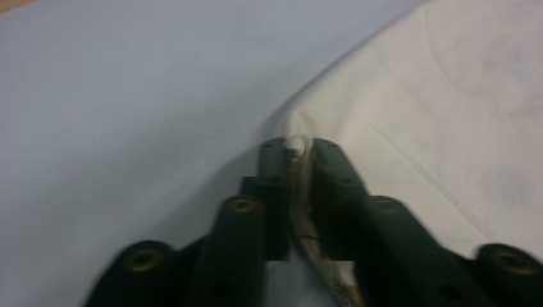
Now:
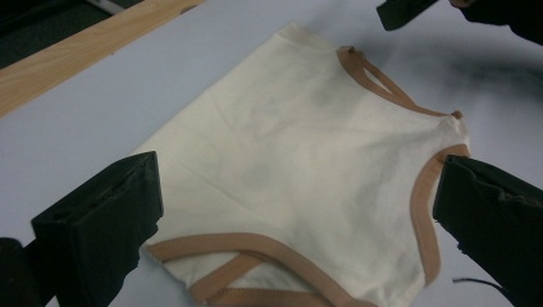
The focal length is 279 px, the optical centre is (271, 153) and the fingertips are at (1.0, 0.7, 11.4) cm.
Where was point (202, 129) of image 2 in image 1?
[410, 77]
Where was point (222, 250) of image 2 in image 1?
out of view
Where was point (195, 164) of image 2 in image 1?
[401, 136]
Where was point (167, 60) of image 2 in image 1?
out of view
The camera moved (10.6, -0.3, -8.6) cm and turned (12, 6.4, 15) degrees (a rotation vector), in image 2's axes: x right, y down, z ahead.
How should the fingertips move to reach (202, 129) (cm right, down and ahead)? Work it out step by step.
Match in image 1: (410, 77)
Lens distortion: small
With the camera's turn undone = (410, 77) rotated by (-12, -6.4, -15) degrees = (354, 112)
Disparity in x = 354 - 202 = 152 px
Pixels from centre = 354 - 271 = 83 px
Depth = (focal length · move right - pixels from centre · move ahead) / disparity = (279 · 10.6 - 83 · (-8.6)) / 152 = (2957.4 - (-713.8)) / 152 = 3671.2 / 152 = 24.2 cm
Right of the camera = (x - centre x) · depth / focal length = (202 - 271) · 24.2 / 279 = -6.0 cm
Down from the camera = (y - centre y) · depth / focal length = (129 - 153) · 24.2 / 279 = -2.1 cm
From the fingertips = (right, down, depth) - fingertips = (-6.0, -2.1, 24.2) - (1.0, 0.7, 11.4) = (-7.0, -2.8, 12.8) cm
Would closing now pinch that exact spot? no
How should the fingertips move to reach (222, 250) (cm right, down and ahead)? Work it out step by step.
Match in image 1: out of view, so can't triangulate
Depth by eye ≈ 18.1 cm
Right of the camera = (x - centre x) · depth / focal length = (222 - 271) · 18.1 / 279 = -3.2 cm
Down from the camera = (y - centre y) · depth / focal length = (250 - 153) · 18.1 / 279 = 6.3 cm
From the fingertips = (right, down, depth) - fingertips = (-3.2, 6.3, 18.1) - (1.0, 0.7, 11.4) = (-4.2, 5.6, 6.7) cm
Would closing now pinch that exact spot? no
